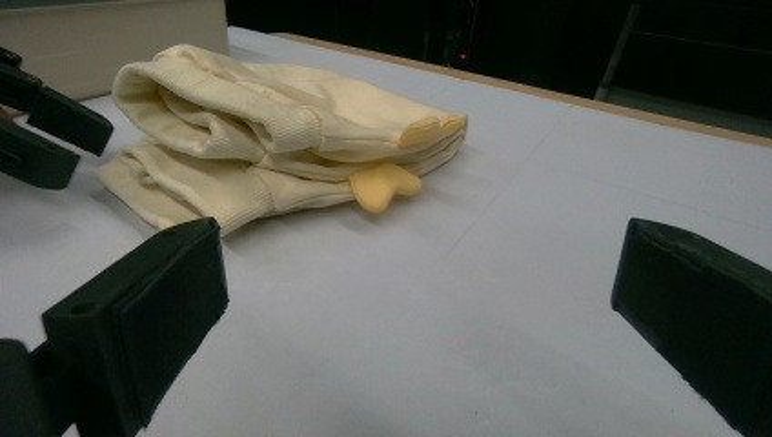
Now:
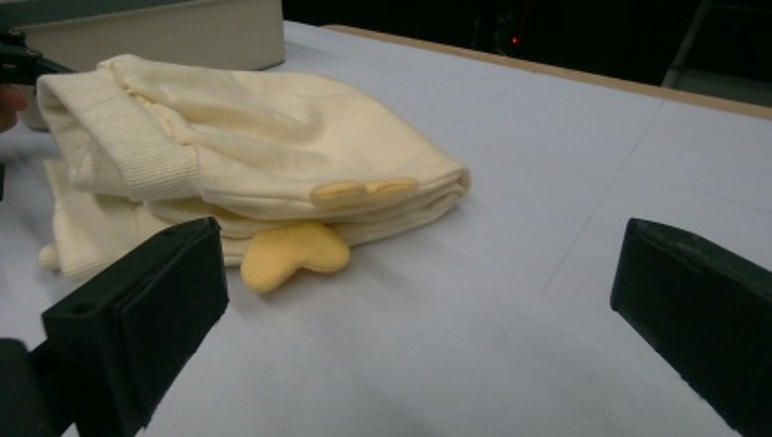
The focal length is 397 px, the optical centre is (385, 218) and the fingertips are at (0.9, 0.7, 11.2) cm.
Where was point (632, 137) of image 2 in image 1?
[541, 134]
